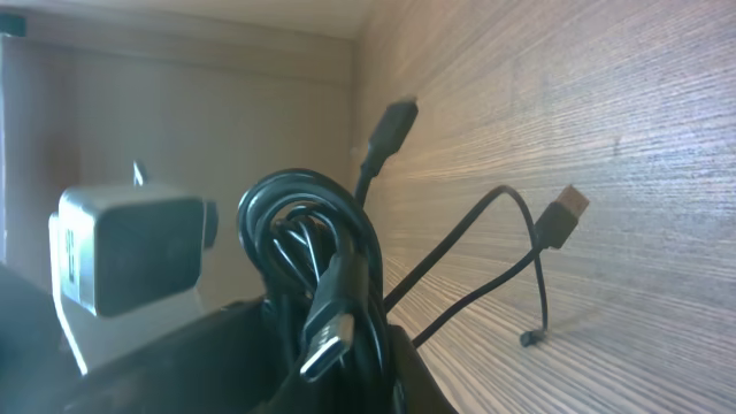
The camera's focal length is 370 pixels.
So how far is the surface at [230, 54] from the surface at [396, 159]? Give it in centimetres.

51.9 cm

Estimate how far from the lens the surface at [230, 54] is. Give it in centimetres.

86.7 cm

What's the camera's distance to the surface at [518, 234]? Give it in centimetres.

32.4 cm

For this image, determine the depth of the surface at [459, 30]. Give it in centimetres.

42.7 cm

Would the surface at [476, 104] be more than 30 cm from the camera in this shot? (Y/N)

Y

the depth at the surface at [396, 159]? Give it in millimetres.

622 mm

